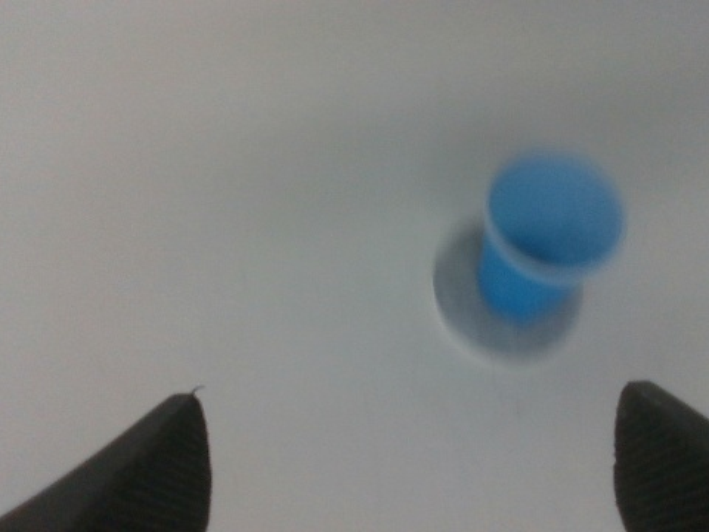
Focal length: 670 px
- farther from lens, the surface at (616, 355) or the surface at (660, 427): the surface at (616, 355)
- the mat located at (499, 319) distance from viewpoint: 0.375 meters
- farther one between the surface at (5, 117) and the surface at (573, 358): the surface at (5, 117)
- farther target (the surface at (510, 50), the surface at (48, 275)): the surface at (510, 50)
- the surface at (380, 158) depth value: 0.426 meters
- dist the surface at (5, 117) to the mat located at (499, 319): 0.328 meters
